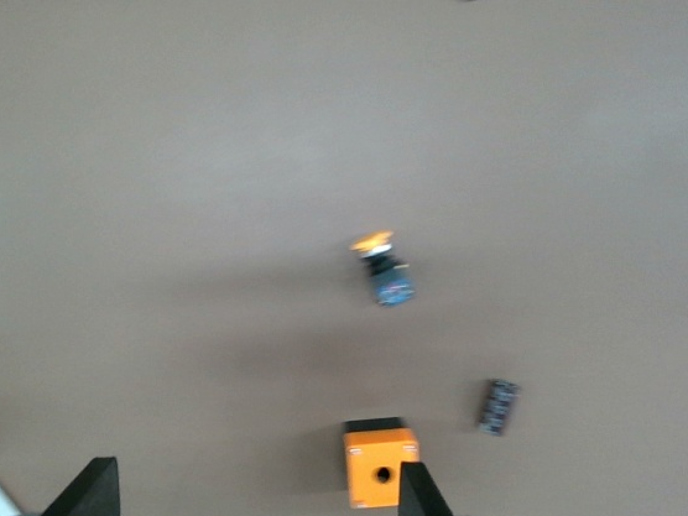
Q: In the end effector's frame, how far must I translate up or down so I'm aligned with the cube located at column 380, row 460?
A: 6.1 in down.
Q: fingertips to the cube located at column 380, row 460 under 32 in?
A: Yes.
